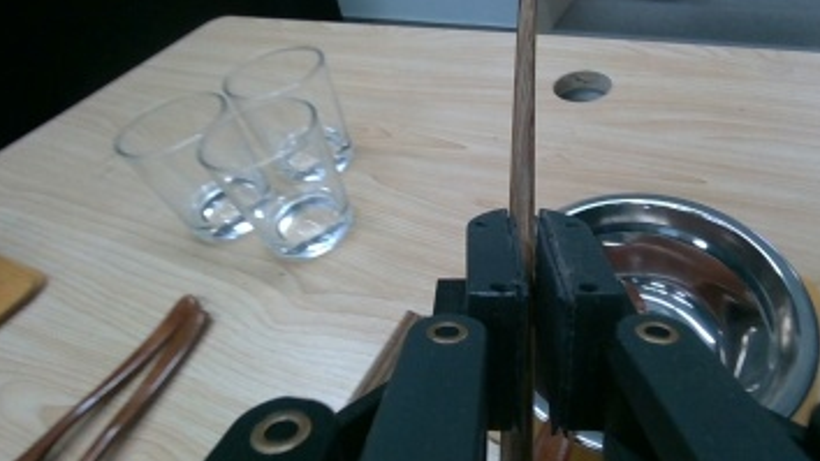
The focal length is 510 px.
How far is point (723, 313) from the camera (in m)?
0.240
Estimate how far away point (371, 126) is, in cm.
44.1
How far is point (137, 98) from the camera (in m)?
0.556
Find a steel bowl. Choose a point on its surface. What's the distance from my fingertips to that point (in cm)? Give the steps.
Where the fingertips would meet: at (520, 249), depth ≈ 11.2 cm
Steel bowl: at (705, 274), depth ≈ 24.8 cm
Forward = object depth - fingertip depth = 24.8 - 11.2 = 13.6 cm
Right of the fingertips ≈ 10.3 cm
Down from the fingertips ≈ 2.1 cm
Total distance = sqrt(forward^2 + right^2 + down^2) = sqrt(13.6^2 + 10.3^2 + 2.1^2) = 17.2 cm
